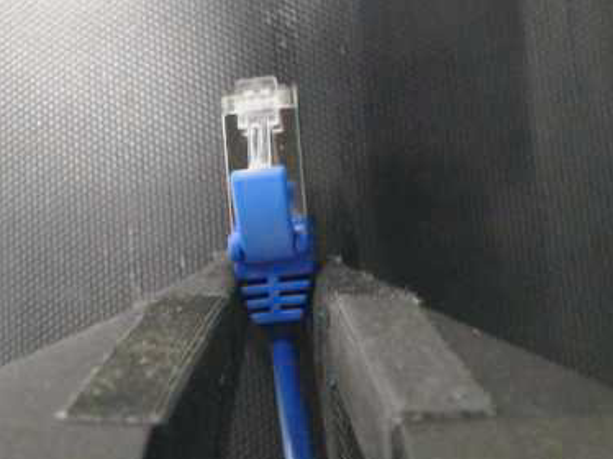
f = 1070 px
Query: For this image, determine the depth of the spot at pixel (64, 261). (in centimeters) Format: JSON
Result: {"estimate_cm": 17.7}
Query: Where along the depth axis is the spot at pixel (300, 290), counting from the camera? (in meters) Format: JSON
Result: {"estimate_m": 0.161}
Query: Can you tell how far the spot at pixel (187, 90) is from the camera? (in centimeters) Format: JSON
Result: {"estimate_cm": 18.1}
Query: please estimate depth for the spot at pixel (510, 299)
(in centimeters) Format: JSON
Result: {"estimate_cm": 16.9}
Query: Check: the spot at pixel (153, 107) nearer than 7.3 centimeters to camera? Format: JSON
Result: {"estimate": false}
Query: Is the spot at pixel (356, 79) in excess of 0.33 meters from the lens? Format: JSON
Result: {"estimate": false}
